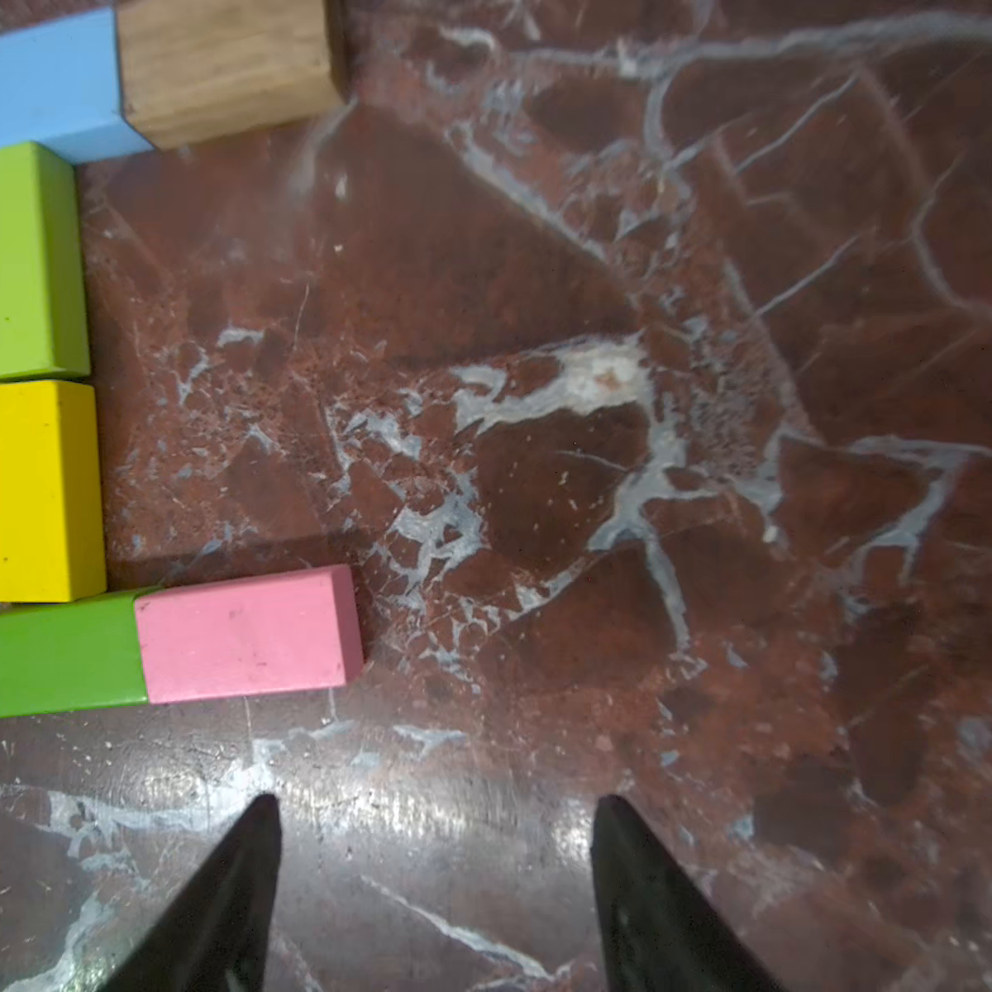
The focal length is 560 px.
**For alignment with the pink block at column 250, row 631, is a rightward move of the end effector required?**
no

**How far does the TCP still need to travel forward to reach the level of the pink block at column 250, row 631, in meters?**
roughly 0.058 m

